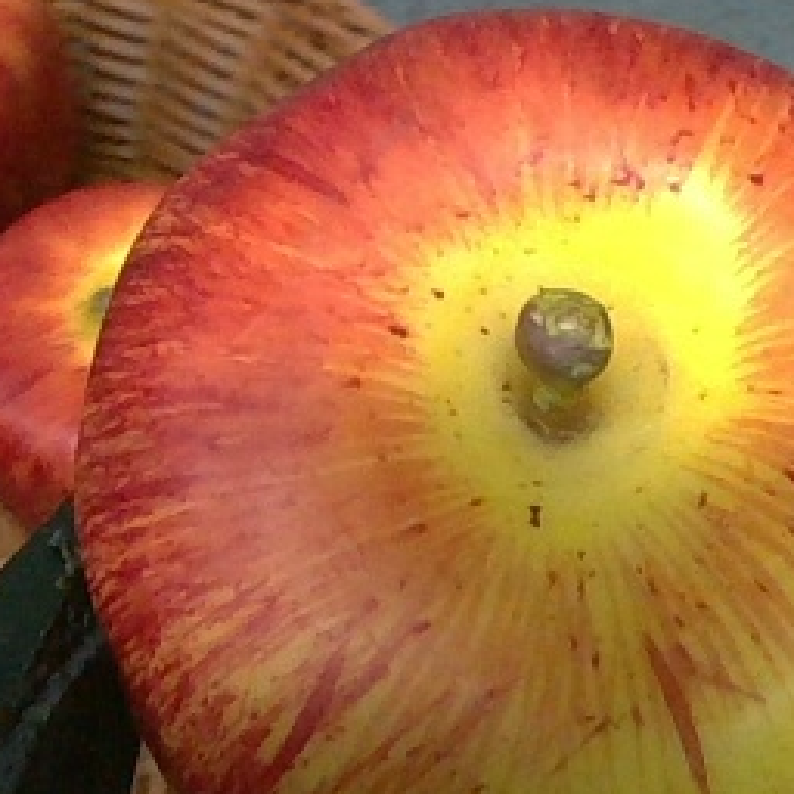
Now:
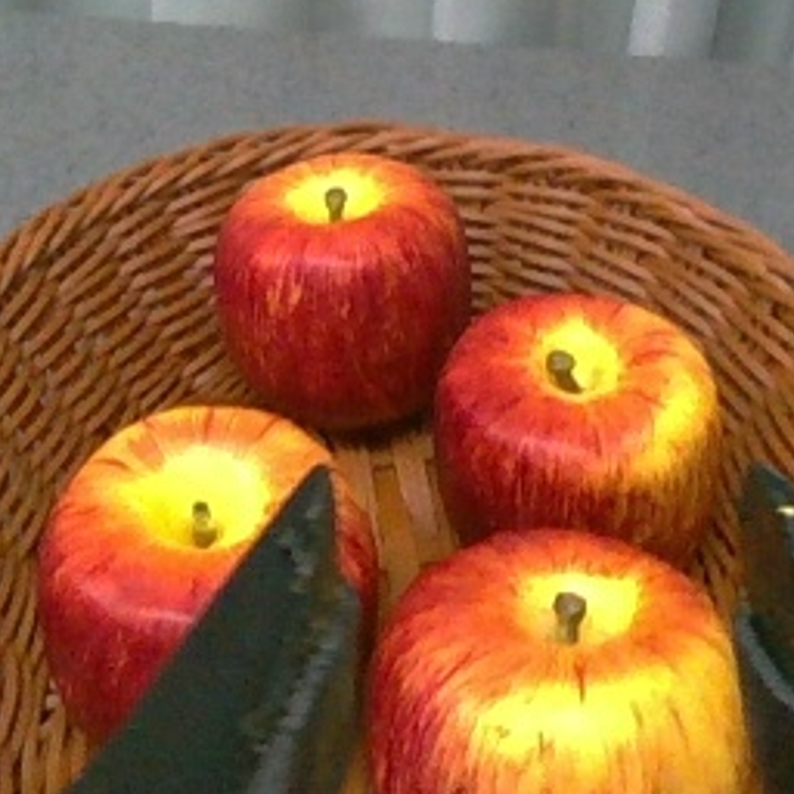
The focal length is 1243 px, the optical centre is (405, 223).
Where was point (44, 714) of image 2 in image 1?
out of view
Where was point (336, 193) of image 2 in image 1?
out of view
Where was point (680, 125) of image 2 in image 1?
out of view
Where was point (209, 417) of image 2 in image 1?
out of view
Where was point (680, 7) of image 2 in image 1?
out of view
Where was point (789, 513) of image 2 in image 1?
on the gripper
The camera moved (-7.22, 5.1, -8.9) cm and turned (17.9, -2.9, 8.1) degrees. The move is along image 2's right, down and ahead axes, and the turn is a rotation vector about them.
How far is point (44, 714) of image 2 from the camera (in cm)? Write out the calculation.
In image 1: out of view, so can't triangulate
Depth ~ 27.0 cm
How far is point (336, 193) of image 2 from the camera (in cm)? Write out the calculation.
In image 1: out of view, so can't triangulate
Depth ~ 32.8 cm
